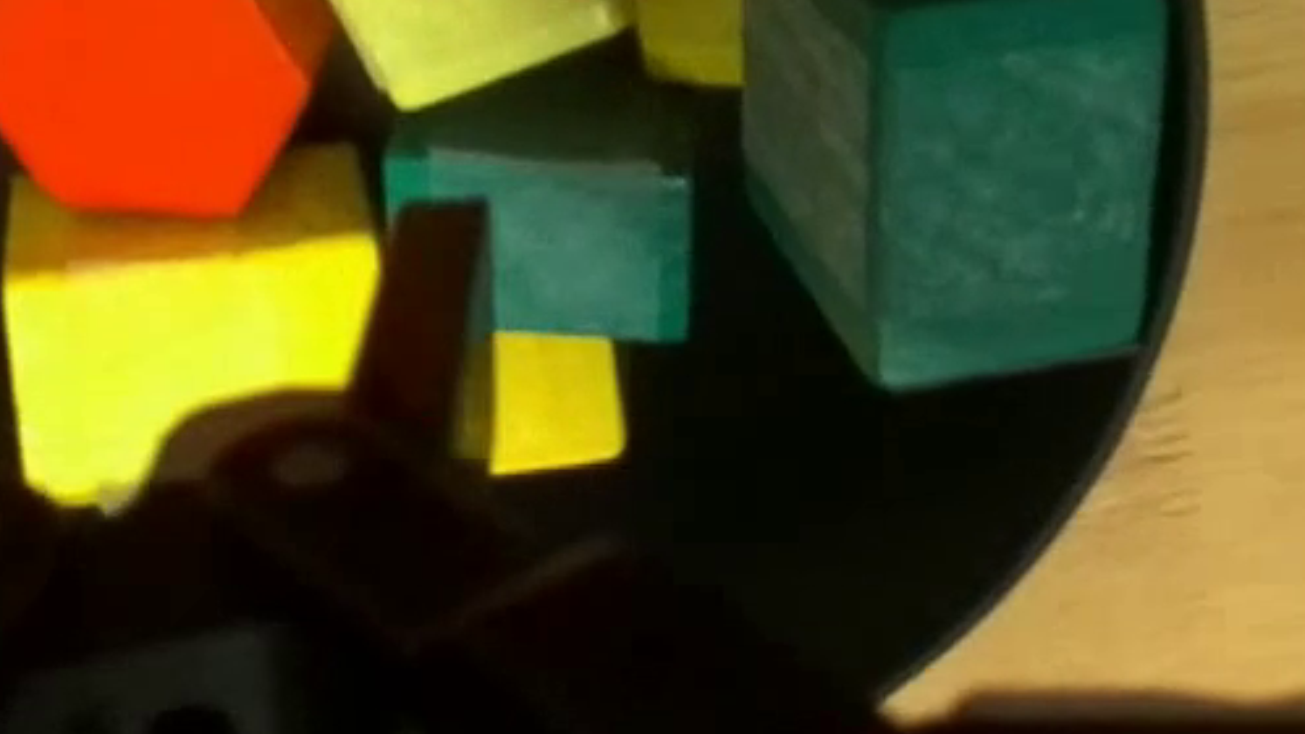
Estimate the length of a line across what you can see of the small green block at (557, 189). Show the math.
Actual size ≈ 3.4 cm
Edges: (383, 183), (692, 195)
Apparent size = √((692 − 383)² + (195 − 183)²) = 309 px
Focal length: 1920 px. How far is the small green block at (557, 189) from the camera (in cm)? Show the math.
Distance from the camera = focal length × actual size ÷ apparent size = 1920 × 3.4 ÷ 309 = 21.1 cm
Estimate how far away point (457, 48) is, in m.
0.206
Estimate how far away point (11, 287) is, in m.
0.209
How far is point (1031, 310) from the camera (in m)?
0.176
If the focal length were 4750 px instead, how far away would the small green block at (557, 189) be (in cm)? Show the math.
Distance from the camera = focal length × actual size ÷ apparent size = 4750 × 3.4 ÷ 309 = 52.3 cm
